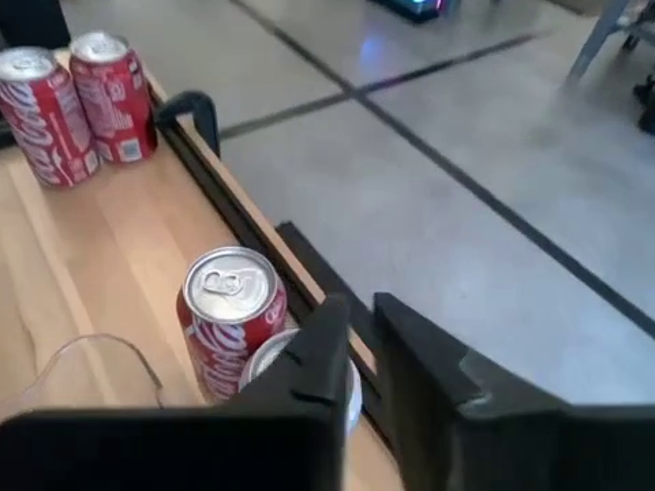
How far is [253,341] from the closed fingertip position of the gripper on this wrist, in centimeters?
15.4

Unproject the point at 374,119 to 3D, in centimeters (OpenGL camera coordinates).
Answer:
(21.6, 58.3, -206.5)

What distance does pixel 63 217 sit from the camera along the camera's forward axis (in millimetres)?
426

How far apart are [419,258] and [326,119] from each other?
835mm

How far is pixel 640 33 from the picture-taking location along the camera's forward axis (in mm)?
2483

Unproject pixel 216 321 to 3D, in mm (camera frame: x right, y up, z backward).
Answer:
(-60, -41, -239)

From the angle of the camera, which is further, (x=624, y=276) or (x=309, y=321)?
(x=624, y=276)

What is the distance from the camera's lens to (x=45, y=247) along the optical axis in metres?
0.40

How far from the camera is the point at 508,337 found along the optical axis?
1402 millimetres

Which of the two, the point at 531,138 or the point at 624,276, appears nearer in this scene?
the point at 624,276

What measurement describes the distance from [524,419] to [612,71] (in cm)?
328.6

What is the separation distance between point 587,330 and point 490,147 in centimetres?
93.3

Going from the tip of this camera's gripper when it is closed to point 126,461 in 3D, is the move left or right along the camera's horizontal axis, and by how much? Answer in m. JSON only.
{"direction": "left", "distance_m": 0.025}

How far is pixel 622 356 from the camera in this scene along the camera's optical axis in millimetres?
1418

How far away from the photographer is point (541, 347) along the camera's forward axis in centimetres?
139.7

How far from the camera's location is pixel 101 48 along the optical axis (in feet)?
1.33

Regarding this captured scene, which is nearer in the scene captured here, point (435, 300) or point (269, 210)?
point (435, 300)

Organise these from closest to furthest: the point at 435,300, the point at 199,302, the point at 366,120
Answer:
the point at 199,302, the point at 435,300, the point at 366,120

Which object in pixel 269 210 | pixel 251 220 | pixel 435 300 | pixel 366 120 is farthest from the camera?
pixel 366 120

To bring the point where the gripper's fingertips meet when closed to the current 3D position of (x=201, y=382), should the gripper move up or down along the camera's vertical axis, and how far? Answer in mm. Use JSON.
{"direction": "down", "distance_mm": 79}

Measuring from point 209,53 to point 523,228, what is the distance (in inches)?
68.50

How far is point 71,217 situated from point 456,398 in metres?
0.46

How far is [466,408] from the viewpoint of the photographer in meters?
0.06

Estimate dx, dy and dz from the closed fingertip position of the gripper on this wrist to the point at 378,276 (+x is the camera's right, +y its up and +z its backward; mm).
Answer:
(161, -83, -1375)

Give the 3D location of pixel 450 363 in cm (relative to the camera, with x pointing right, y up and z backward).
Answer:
(2.0, -1.9, -7.3)

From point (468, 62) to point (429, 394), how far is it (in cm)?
280.5

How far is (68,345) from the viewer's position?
1.134 feet
